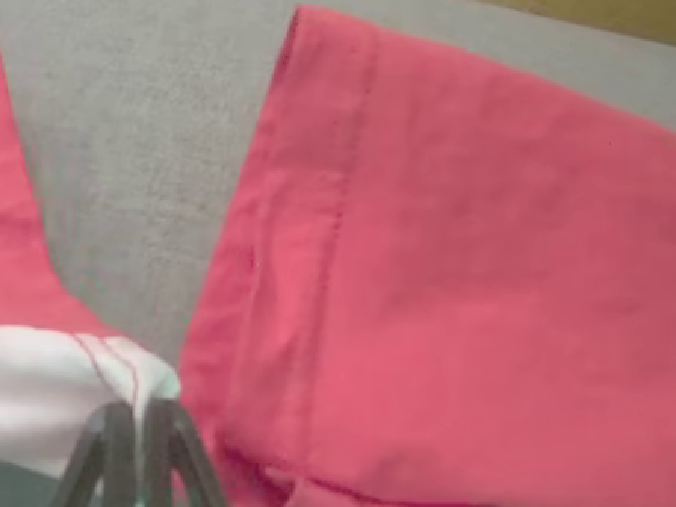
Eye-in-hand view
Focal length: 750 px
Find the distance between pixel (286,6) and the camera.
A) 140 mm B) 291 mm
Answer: B
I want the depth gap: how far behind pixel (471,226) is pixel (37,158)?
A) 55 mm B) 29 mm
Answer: B
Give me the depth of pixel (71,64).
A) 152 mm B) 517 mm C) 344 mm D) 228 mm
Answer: D
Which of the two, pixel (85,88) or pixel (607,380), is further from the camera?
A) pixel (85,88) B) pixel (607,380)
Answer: A
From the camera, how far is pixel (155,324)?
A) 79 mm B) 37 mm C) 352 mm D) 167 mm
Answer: D
